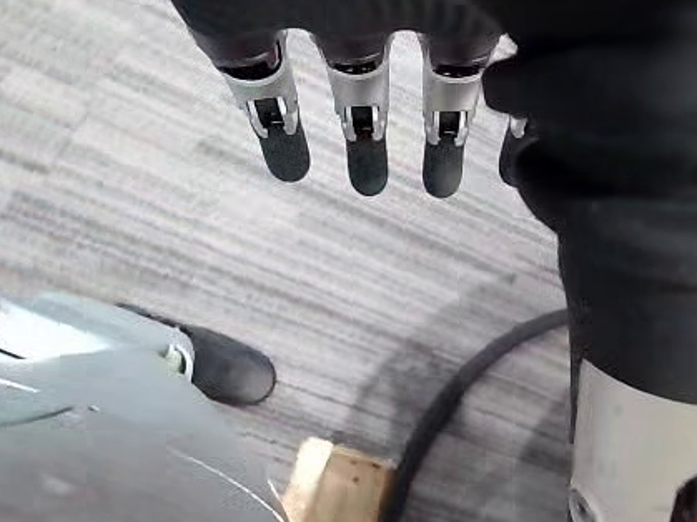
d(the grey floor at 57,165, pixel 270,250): 23.2 centimetres
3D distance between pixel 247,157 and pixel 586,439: 58.7 centimetres
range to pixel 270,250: 59.4 centimetres
